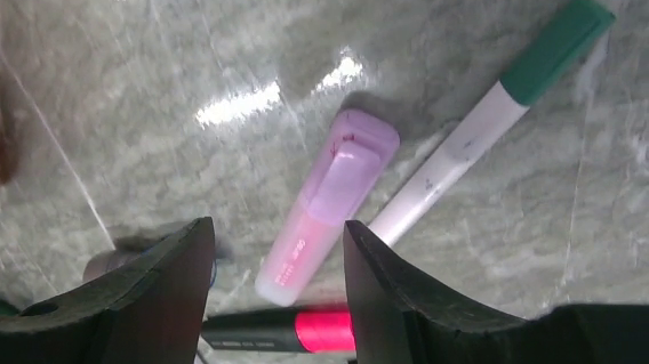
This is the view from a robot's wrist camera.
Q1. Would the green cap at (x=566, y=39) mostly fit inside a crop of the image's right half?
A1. Yes.

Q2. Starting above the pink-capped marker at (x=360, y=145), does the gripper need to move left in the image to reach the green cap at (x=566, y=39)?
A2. No.

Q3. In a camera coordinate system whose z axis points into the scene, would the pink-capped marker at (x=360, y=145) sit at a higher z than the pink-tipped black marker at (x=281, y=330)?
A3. No.

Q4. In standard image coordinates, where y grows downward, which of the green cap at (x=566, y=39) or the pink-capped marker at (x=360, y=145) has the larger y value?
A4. The pink-capped marker.

